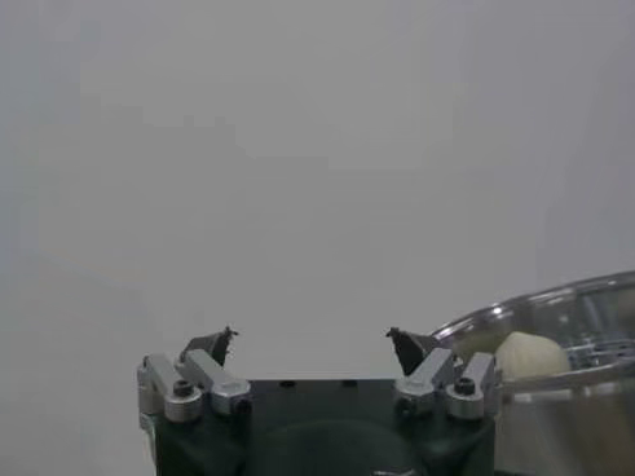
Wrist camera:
<question>If I'm looking through this camera, how far away is the spot at 291,362? Use a full sentence.</question>
<answer>The picture puts the spot at 291,362 at a depth of 69.9 cm.</answer>
<question>Camera-to-steamer at pixel 598,387 range? Use a full sentence.</question>
<answer>Measured from the camera, the steamer at pixel 598,387 is 27.3 cm away.</answer>
<question>Tell me the distance from the viewpoint to the spot at 8,298. Use a full sentence.</question>
<answer>In this image, the depth of the spot at 8,298 is roughly 63.6 cm.</answer>
<question>How far into the scene is the spot at 154,80, counting from the camera? Use a full sentence.</question>
<answer>The picture puts the spot at 154,80 at a depth of 68.2 cm.</answer>
